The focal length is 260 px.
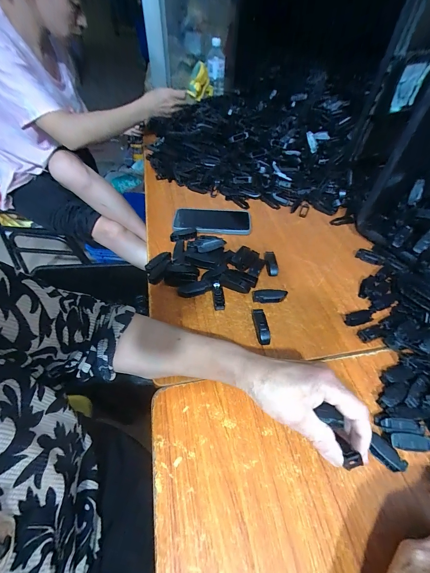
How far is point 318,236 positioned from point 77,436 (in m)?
0.529

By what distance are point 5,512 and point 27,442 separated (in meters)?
0.043

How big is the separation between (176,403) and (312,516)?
0.175 meters

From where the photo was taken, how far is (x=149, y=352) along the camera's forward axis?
0.308 metres

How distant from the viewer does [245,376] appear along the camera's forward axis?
0.274 meters

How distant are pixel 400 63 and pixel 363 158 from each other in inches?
7.69

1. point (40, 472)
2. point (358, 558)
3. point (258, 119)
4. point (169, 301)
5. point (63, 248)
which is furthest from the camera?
point (63, 248)

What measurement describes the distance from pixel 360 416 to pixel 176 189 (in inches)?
23.76

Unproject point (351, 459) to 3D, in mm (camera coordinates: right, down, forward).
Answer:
(131, 166, 245)

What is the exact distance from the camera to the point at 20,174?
0.775 metres

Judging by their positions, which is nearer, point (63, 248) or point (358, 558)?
point (358, 558)

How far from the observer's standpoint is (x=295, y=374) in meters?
0.261

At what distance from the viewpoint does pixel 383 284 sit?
441 millimetres

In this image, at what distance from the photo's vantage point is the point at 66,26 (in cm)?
59.6

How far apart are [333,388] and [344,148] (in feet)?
2.138

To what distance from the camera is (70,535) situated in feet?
0.768

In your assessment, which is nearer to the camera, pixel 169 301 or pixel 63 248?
pixel 169 301

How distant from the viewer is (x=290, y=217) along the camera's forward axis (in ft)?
1.958

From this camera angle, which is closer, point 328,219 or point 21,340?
point 21,340

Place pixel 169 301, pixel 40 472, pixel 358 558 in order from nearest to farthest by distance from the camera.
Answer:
pixel 40 472 < pixel 358 558 < pixel 169 301

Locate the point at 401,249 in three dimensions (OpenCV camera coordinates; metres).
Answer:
(0.347, -0.070, 0.476)

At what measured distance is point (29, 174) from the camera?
78.7 cm

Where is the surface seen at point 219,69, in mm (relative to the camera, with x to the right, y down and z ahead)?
(17, -805, 949)
